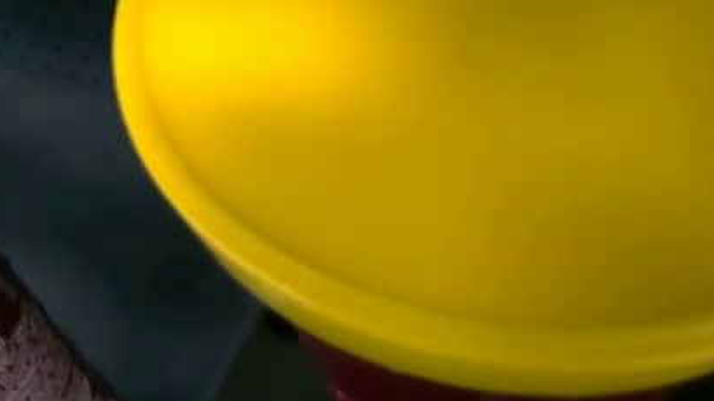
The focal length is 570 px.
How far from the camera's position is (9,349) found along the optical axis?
163 millimetres

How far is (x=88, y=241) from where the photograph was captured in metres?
0.376

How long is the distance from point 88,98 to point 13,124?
0.054 metres

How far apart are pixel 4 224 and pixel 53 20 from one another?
0.149 m

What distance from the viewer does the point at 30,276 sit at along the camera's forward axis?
0.361m

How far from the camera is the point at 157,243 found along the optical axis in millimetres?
372

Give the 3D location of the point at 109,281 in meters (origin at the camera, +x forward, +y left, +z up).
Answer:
(0.356, 0.146, -0.048)

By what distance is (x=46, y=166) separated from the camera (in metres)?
0.419

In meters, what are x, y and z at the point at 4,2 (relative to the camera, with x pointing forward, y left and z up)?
(0.432, 0.252, 0.143)

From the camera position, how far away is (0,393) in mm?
162

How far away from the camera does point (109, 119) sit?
450 mm

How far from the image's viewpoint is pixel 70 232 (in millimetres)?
381

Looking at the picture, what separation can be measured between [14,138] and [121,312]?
0.185 meters

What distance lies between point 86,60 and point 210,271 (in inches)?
8.11

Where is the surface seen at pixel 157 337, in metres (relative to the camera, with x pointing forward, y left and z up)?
(0.331, 0.109, -0.076)

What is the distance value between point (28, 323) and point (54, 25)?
32.8 cm

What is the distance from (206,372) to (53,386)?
13.7 cm

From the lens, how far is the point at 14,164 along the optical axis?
421 millimetres
